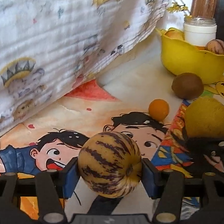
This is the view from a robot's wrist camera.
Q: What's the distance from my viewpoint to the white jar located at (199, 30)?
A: Approx. 35.8 centimeters
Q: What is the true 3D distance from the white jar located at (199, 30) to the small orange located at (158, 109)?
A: Approx. 23.2 centimeters
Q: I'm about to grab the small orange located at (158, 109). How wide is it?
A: Approx. 3.2 centimeters
